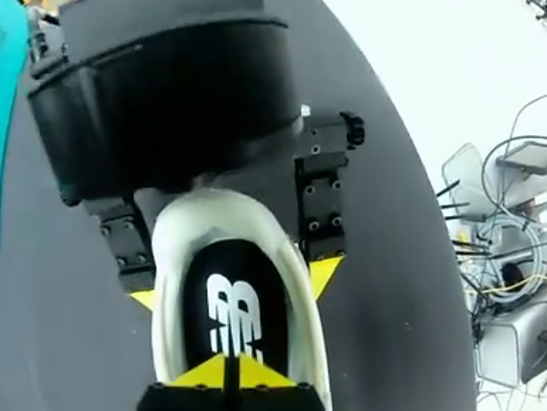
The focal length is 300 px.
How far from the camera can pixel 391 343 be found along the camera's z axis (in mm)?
192

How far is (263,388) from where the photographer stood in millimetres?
76

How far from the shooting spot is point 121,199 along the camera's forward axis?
0.431ft

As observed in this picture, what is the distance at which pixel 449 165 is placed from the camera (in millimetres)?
884

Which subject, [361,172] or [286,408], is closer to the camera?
[286,408]

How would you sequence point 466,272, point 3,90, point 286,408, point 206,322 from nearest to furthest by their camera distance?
1. point 286,408
2. point 206,322
3. point 3,90
4. point 466,272

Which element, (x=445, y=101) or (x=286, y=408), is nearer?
(x=286, y=408)

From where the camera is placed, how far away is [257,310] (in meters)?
0.156

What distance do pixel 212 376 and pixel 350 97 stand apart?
248 mm

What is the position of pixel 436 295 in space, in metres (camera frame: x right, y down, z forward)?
(0.132, 0.064, 0.204)

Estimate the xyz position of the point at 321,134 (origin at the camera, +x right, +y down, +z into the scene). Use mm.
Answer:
(21, -30, 122)

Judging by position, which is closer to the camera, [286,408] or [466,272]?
[286,408]

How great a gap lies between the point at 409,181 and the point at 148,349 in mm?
244

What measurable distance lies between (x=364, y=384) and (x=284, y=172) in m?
0.169

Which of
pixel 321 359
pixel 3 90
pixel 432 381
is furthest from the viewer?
pixel 3 90

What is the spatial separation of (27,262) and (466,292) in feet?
3.538

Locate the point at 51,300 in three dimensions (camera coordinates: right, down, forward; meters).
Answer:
(-0.185, 0.075, 0.192)

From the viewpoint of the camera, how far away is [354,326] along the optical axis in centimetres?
19.6

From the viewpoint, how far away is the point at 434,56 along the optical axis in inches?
52.28

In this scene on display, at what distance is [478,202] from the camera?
0.756m

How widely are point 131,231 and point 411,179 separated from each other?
8.36 inches

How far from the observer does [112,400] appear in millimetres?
170

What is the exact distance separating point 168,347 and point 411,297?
17.5 cm
